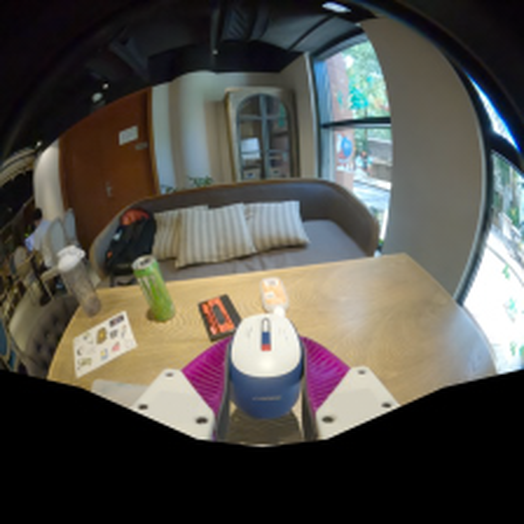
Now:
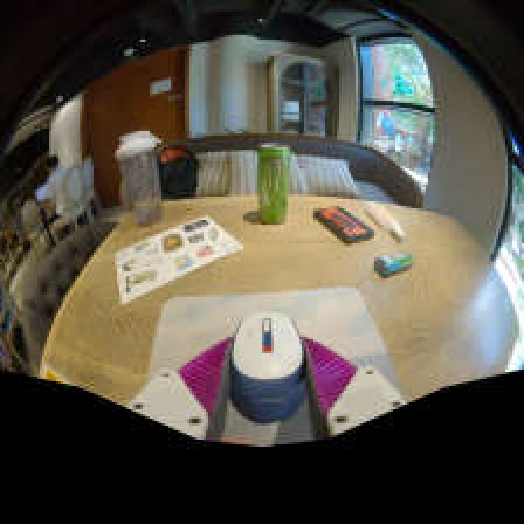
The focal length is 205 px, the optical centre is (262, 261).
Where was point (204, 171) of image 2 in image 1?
[160, 233]
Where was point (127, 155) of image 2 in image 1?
[63, 271]
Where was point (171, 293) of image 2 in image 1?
[97, 375]
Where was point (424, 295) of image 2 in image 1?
hidden
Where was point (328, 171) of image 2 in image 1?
[274, 218]
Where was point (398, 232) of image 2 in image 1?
hidden
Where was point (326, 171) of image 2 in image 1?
[272, 219]
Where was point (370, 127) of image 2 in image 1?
[331, 152]
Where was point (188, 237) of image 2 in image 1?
[110, 332]
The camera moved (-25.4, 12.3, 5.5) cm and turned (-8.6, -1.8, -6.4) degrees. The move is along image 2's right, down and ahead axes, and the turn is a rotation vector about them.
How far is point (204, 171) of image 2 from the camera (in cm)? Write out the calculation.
In image 1: (160, 233)
Lens distortion: too large to triangulate
Estimated depth ≈ 120.1 cm
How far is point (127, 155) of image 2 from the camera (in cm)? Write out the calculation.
In image 1: (63, 271)
Lens distortion: too large to triangulate
Estimated depth ≈ 29.2 cm
